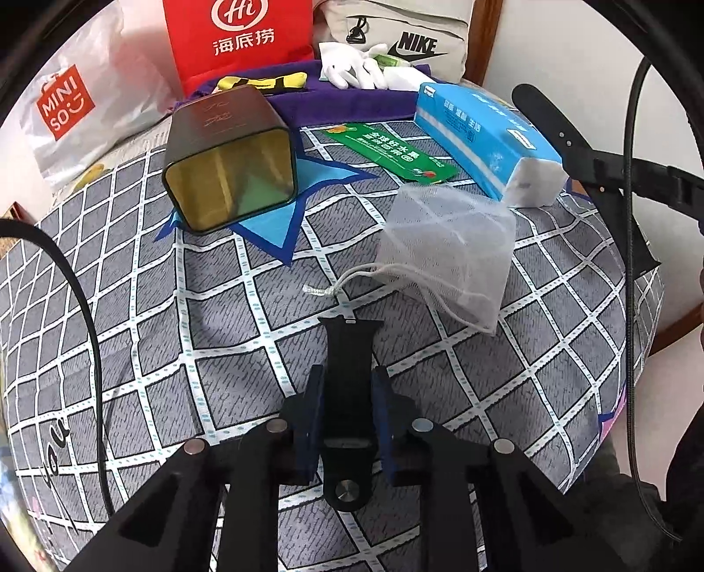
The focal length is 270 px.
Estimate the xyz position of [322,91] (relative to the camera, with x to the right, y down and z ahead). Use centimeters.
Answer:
(-2.4, -21.0, 20.3)

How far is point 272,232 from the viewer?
163 millimetres

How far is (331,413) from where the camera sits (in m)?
0.110

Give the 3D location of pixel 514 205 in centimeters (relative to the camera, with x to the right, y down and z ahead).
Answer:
(14.1, -8.5, 18.5)

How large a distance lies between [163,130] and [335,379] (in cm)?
40.1

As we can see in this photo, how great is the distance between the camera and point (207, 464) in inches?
2.36

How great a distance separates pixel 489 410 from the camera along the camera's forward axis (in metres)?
0.119

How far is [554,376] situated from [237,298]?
194mm

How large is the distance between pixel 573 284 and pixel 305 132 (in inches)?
10.92

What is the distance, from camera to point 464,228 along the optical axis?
0.166 m

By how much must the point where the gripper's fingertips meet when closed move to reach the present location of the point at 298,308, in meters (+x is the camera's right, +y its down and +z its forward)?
(-0.025, -0.033, 0.007)

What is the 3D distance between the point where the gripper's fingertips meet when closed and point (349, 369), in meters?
0.011

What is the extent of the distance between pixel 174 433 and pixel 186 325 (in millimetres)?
55

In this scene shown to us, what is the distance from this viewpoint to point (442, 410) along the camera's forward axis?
0.118m

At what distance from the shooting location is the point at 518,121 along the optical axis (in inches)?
6.65

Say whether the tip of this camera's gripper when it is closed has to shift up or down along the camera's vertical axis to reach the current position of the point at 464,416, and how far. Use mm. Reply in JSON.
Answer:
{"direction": "down", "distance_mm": 21}

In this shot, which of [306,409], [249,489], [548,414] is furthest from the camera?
[548,414]

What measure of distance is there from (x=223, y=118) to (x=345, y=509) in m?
0.225

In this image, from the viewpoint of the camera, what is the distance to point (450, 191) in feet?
0.596

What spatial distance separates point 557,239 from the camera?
0.180 m

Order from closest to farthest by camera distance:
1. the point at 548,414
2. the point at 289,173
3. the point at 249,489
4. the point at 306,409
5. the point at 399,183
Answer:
1. the point at 249,489
2. the point at 306,409
3. the point at 548,414
4. the point at 289,173
5. the point at 399,183

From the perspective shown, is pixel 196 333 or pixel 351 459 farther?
pixel 196 333

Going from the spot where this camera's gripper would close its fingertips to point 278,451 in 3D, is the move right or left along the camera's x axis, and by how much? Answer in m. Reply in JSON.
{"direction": "left", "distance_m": 0.020}

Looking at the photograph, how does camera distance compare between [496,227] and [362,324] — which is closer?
[362,324]

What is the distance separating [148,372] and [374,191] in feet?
0.618

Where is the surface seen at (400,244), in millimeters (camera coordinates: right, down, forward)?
(31, -35, 153)

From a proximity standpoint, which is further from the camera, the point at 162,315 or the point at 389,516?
the point at 162,315
